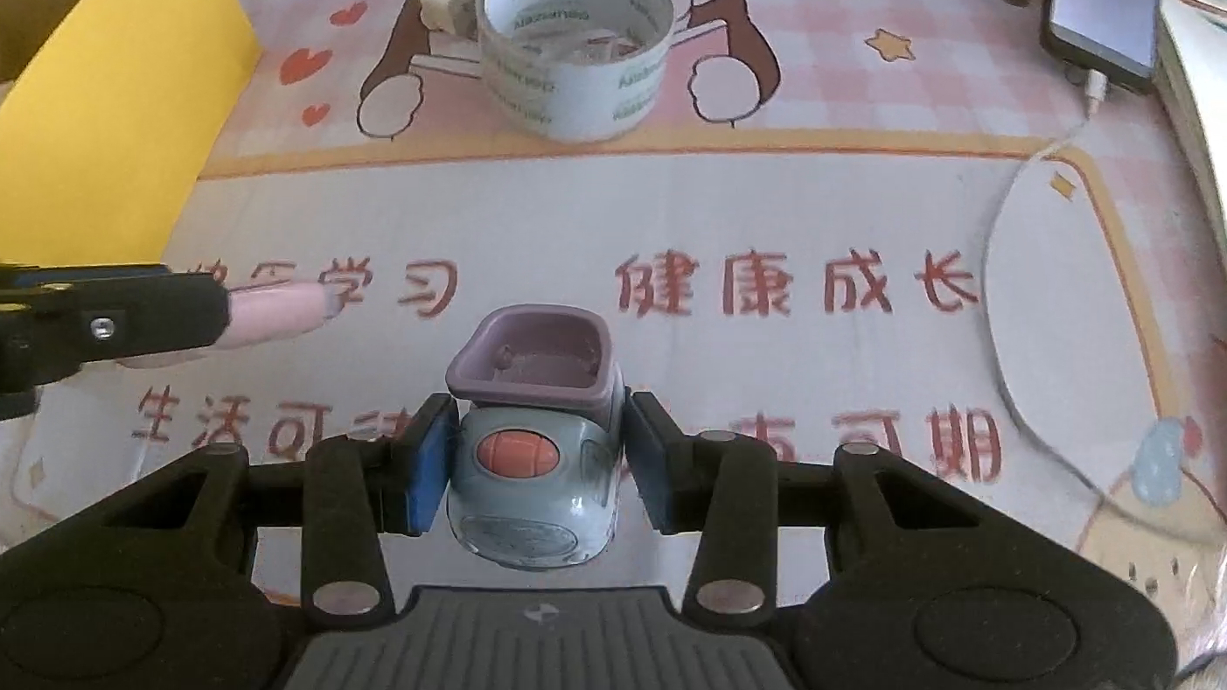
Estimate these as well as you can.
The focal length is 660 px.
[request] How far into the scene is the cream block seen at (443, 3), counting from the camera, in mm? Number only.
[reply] 322
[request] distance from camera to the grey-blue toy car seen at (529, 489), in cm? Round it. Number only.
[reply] 12
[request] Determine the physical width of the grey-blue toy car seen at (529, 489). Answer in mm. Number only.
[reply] 32
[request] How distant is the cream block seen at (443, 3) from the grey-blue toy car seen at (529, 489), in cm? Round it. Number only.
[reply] 27
